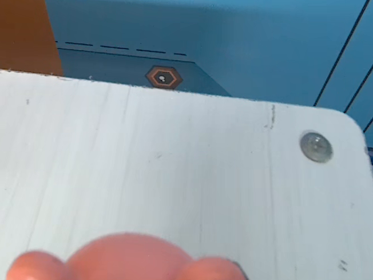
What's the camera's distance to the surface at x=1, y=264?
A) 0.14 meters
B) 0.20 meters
A
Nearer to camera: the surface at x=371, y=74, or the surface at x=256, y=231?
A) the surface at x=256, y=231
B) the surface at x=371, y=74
A
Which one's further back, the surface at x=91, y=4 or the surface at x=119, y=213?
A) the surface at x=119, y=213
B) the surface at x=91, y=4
B
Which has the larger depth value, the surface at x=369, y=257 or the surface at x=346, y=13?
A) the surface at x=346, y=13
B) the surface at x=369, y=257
A
